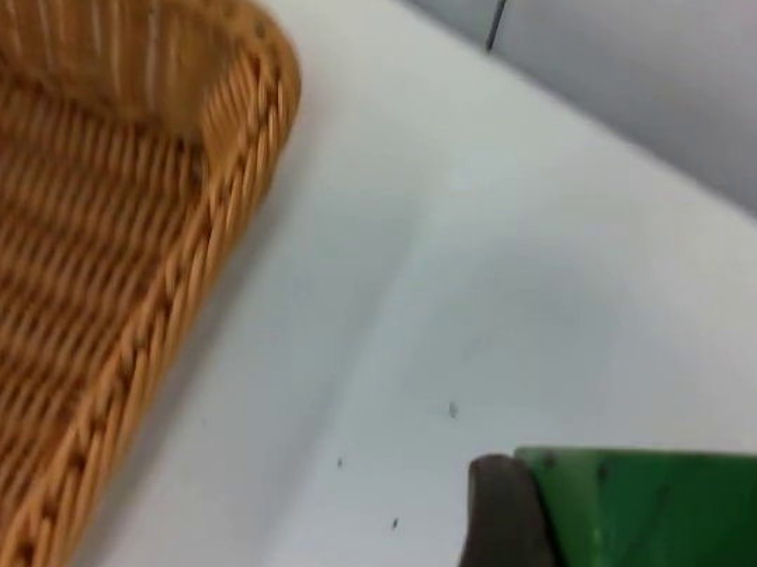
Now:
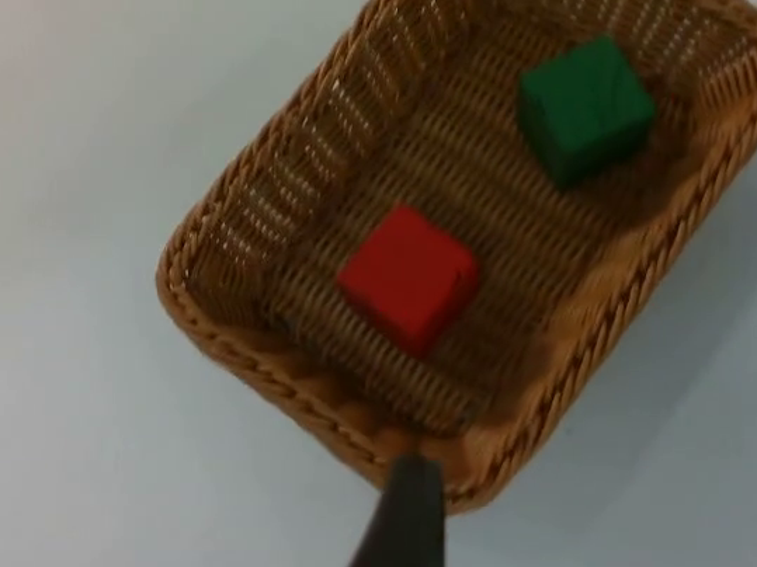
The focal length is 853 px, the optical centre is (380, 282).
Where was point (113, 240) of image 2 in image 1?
out of view
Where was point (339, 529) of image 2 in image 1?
out of view
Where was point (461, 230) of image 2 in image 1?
out of view
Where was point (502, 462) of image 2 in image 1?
out of view
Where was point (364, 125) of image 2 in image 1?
out of view
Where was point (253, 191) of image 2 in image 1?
out of view
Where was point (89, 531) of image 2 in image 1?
out of view
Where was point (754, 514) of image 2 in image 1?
out of view
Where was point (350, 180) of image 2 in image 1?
out of view
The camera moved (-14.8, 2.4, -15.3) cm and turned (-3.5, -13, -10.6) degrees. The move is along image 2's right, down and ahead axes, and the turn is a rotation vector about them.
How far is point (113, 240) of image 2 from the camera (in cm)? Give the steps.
Same point in image 1: out of view, so can't triangulate
Depth ≈ 48.5 cm
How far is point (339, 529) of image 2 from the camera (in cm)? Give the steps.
Same point in image 1: out of view, so can't triangulate
Depth ≈ 42.4 cm
